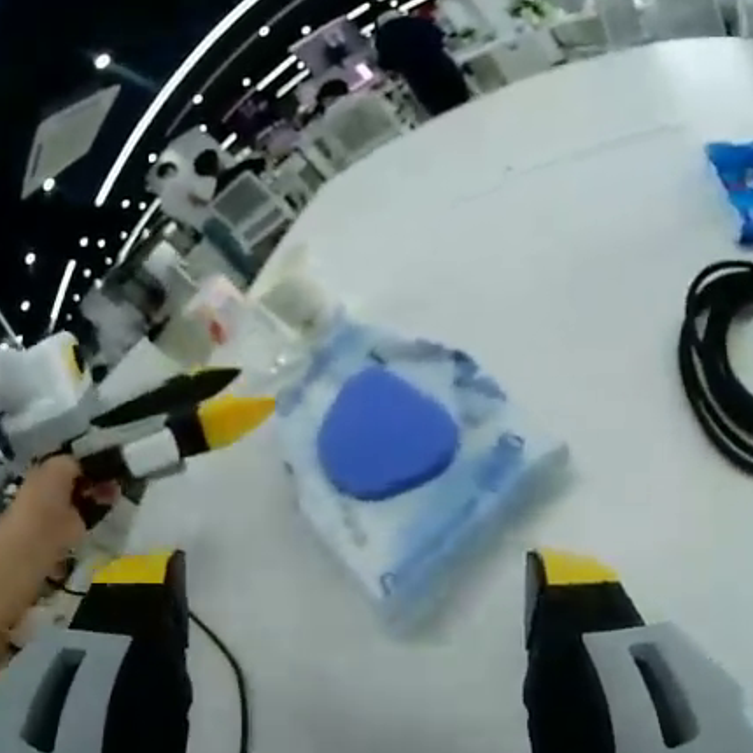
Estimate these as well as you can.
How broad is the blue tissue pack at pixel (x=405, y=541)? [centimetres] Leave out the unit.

12.9

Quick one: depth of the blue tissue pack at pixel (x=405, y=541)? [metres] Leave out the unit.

0.160

